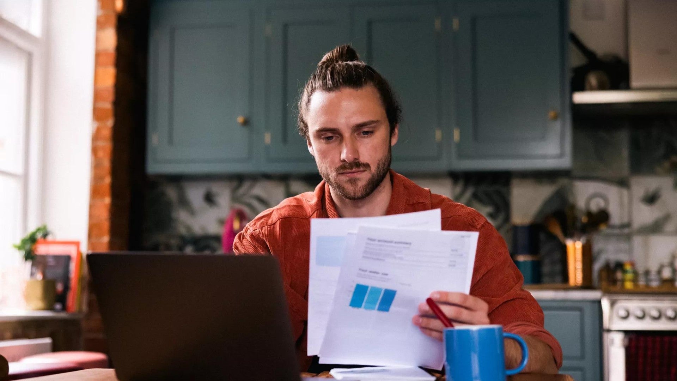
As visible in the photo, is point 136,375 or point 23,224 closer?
point 136,375

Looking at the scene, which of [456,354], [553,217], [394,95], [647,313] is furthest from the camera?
[553,217]

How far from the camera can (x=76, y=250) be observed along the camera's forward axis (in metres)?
3.01

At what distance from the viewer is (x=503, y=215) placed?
347cm

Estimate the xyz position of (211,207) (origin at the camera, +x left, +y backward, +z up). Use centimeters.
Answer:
(69, -368, -9)

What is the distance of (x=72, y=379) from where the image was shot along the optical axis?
113 centimetres

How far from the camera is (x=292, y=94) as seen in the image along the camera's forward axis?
3301 millimetres

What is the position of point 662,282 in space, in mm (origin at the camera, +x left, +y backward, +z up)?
(-1564, -3275, -444)

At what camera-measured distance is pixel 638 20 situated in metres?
3.25

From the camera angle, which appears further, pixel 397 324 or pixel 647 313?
pixel 647 313

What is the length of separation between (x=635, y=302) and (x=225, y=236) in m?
1.90

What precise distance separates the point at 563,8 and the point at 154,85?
2023 millimetres

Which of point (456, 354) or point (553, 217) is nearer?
point (456, 354)

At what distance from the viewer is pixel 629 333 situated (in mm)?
2842

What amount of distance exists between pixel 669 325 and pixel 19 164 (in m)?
2.97

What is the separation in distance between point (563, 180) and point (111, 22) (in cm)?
237

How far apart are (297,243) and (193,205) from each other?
227 centimetres

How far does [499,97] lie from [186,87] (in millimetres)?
1537

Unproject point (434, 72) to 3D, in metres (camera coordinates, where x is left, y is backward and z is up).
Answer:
(-0.46, -3.23, 0.56)

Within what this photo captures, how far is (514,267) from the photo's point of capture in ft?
4.82

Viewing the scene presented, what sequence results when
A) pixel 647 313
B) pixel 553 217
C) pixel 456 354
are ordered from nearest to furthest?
pixel 456 354, pixel 647 313, pixel 553 217

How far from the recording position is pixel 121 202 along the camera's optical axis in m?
3.36

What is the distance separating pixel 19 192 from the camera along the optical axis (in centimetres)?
319
